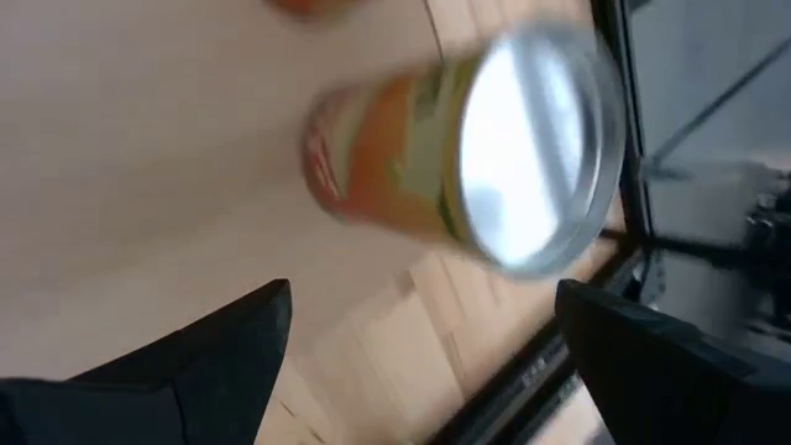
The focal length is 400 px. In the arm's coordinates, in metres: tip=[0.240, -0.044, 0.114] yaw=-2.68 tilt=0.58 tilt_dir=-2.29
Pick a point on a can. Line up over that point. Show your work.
Can: pixel (462, 152)
Spot straight below the gripper: (318, 241)
Offset right in the picture ≈ -0.003 m
Offset up in the picture ≈ 0.037 m
Picture right, in the arm's axes = (cos(yaw), sin(yaw)) = (cos(-2.68), sin(-2.68)) = (-0.895, -0.445)
Picture up, in the arm's axes = (-sin(yaw), cos(yaw)) = (0.445, -0.895)
Move = offset right · picture right + offset up · picture up = -0.003 · (-0.895, -0.445) + 0.037 · (0.445, -0.895) = (0.019, -0.032) m
Target = tip + move = (0.240, -0.044) + (0.019, -0.032) = (0.259, -0.076) m
Length of the move = √(0.019² + (-0.032)²) = 0.037 m
Lined up to begin with (within 0.02 m)? 0.037 ≥ 0.02, so no
